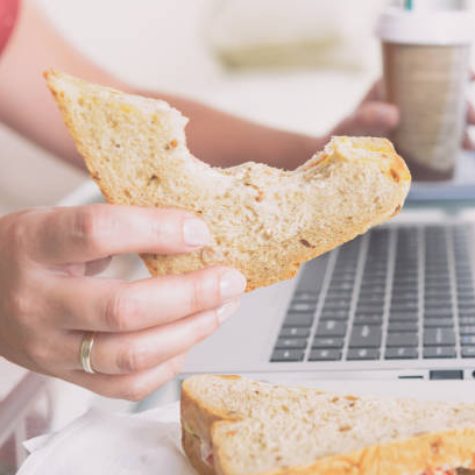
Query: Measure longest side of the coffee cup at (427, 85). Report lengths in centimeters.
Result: roughly 13.6 cm
